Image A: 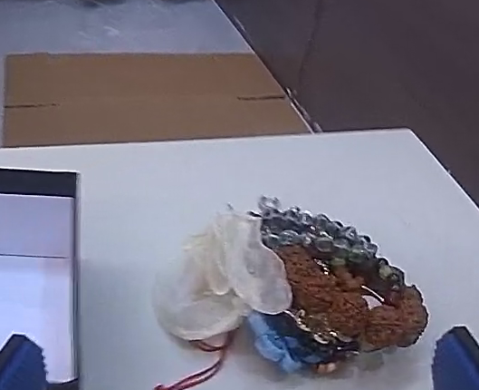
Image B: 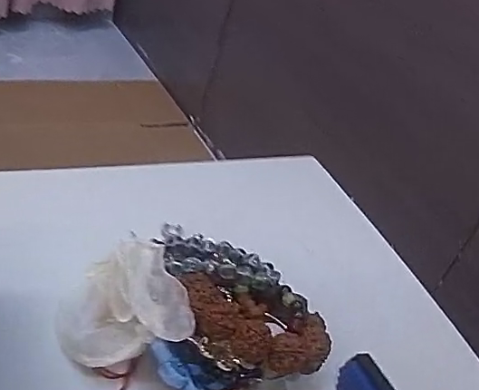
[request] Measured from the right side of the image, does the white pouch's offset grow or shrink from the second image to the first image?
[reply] shrink
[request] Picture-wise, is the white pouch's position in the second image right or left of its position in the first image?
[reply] left
